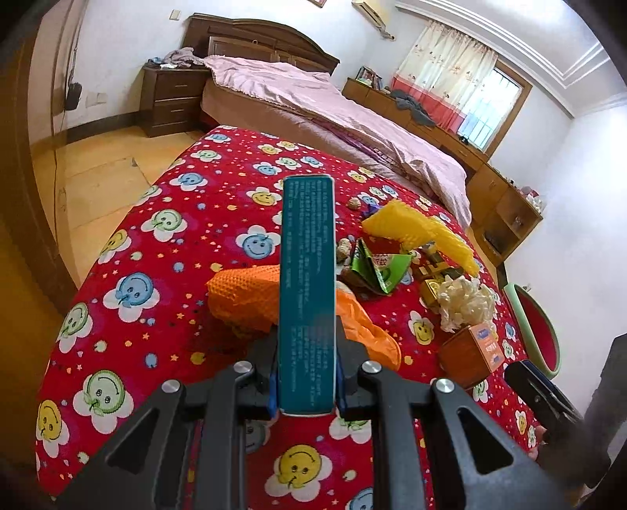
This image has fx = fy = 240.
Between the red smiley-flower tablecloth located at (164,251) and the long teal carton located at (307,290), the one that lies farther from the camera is the red smiley-flower tablecloth.
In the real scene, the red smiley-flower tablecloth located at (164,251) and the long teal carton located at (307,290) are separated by 5.5 inches, point to point.
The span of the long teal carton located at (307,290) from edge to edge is 0.8 inches.
